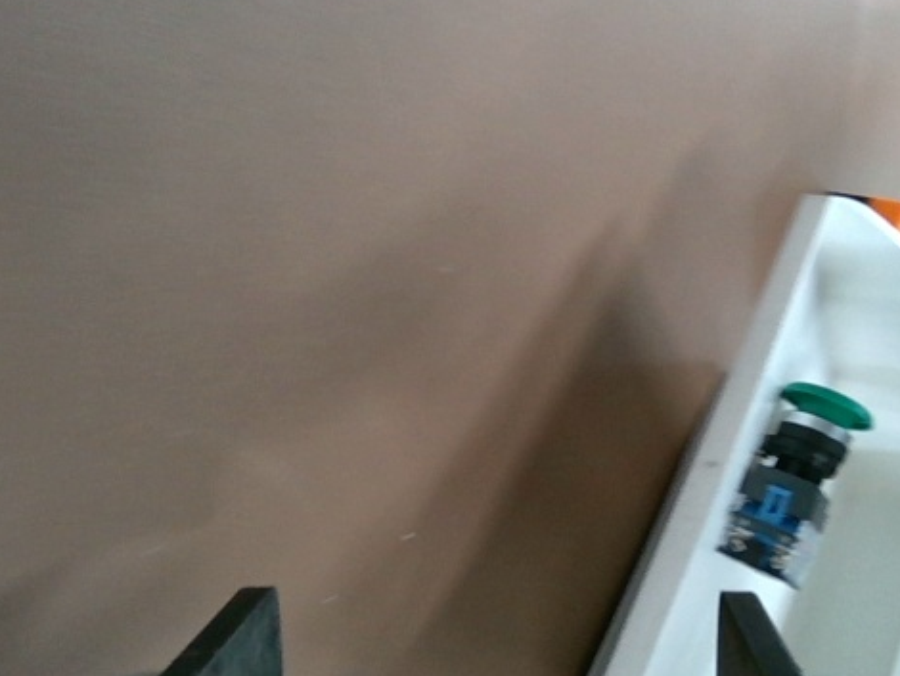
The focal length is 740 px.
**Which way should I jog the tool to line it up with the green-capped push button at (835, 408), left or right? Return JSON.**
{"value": "right"}

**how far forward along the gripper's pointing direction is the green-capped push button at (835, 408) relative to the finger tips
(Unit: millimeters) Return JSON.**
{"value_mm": 207}

